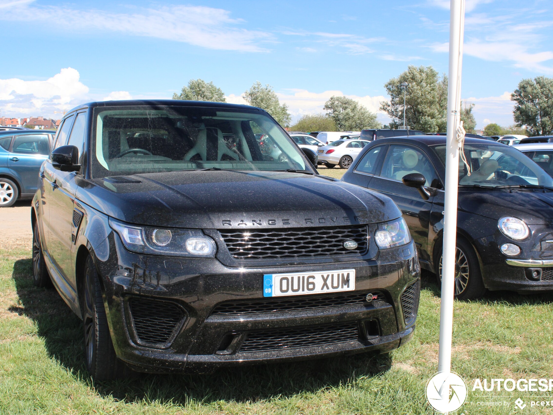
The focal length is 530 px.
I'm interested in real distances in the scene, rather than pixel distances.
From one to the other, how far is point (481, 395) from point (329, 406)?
88 centimetres

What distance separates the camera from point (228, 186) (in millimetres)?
3044

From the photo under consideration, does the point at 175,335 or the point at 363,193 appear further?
the point at 363,193

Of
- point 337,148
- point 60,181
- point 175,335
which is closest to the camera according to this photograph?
point 175,335

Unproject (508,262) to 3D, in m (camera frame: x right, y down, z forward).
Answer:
(1.98, 0.47, 4.53)

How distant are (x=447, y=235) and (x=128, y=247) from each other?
1.53 metres

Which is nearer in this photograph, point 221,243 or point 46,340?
point 221,243

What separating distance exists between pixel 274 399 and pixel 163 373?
689 mm

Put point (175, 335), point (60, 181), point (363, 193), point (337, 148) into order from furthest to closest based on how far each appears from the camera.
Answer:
point (337, 148)
point (60, 181)
point (363, 193)
point (175, 335)

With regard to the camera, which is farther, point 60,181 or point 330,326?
point 60,181

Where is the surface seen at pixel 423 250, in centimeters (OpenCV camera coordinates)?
(147, 43, 531)

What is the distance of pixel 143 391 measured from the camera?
115 inches

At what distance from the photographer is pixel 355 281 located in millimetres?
2682

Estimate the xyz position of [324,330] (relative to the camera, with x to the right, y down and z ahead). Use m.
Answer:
(0.25, 0.63, 2.71)

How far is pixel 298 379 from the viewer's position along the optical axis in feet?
10.3

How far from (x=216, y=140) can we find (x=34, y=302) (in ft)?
7.67

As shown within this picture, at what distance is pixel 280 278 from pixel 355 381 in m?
0.99

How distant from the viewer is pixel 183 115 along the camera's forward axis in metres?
3.98

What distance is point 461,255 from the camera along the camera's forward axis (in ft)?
16.0

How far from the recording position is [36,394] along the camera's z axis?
2884 millimetres

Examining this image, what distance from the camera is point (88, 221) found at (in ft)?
10.0

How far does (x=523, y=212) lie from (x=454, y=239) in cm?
259

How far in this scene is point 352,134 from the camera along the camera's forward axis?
4122 centimetres
